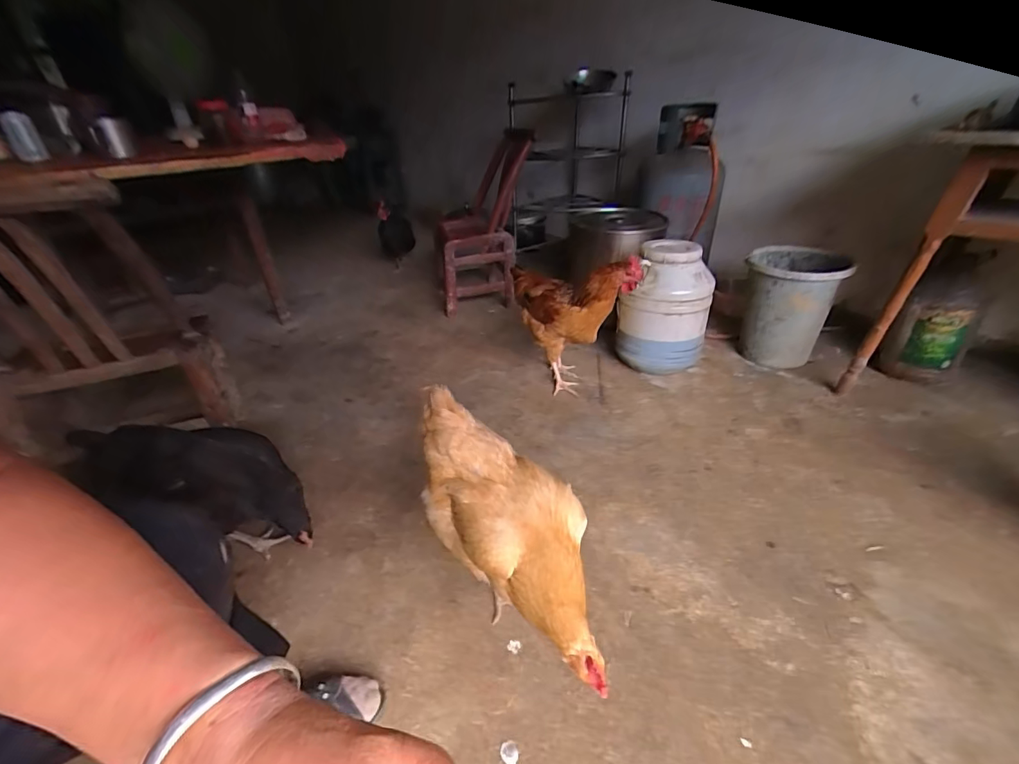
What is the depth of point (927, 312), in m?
1.116
